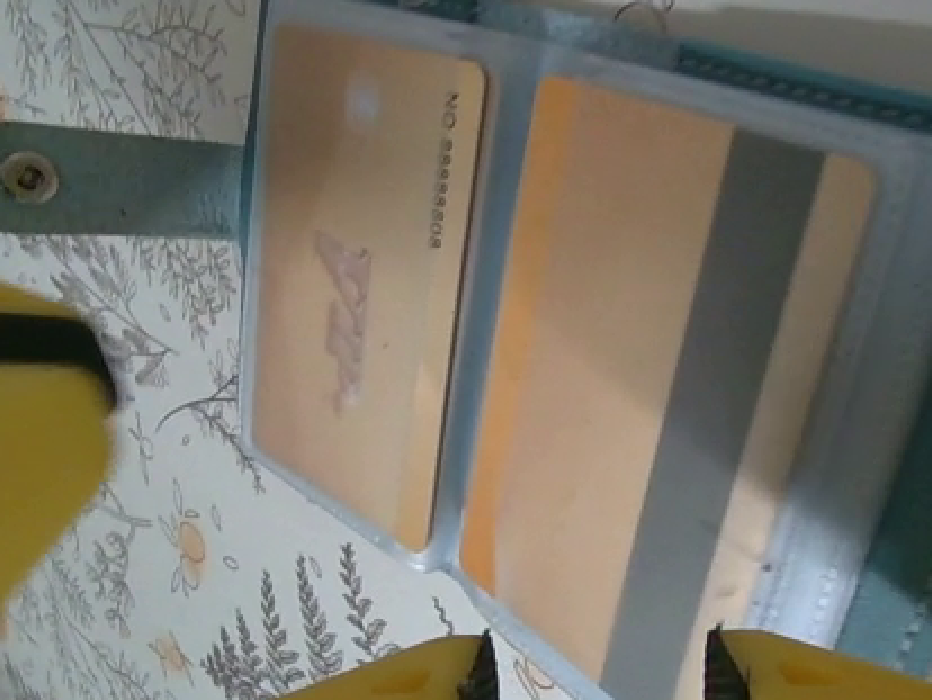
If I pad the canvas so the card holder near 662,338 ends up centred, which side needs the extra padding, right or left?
right
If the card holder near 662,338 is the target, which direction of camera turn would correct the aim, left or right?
right
